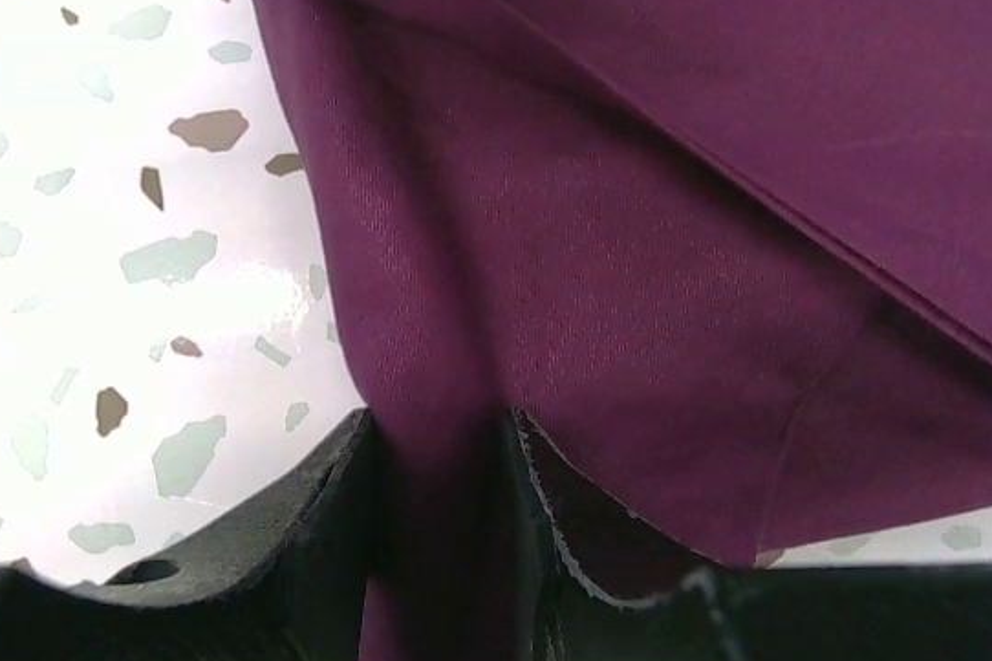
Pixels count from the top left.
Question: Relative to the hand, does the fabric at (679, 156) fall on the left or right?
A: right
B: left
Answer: A

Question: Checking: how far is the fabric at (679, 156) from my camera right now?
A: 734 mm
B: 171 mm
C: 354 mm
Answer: B

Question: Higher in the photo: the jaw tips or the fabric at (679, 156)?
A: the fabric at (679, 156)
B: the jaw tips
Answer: A

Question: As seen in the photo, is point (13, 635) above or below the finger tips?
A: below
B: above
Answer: A

